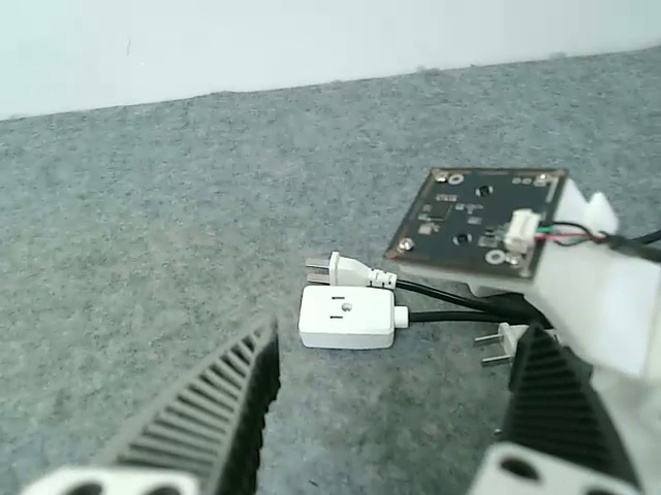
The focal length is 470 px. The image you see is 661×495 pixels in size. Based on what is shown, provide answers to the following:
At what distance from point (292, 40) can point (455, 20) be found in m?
0.141

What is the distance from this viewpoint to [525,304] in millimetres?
251

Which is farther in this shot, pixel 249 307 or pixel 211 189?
pixel 211 189

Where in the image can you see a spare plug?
(351, 270)

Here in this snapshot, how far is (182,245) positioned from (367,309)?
0.141 metres

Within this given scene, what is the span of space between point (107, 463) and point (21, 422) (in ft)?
0.706

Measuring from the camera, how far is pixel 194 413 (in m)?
0.089

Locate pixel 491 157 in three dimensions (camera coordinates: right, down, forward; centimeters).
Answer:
(11.8, -6.6, 33.9)

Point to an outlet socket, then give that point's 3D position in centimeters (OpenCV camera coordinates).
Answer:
[346,317], at (0.9, 3.6, 24.2)

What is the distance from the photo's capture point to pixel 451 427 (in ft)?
0.719

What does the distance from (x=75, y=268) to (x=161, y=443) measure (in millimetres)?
267

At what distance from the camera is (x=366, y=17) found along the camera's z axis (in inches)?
15.62

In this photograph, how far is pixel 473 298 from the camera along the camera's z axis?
0.865 feet

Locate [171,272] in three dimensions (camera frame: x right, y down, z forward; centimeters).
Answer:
(-10.0, 1.6, 29.9)

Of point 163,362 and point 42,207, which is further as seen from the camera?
point 42,207

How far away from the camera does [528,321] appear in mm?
248

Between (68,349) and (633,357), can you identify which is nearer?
(633,357)

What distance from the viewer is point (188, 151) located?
381 millimetres

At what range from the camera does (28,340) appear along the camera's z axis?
10.87 inches
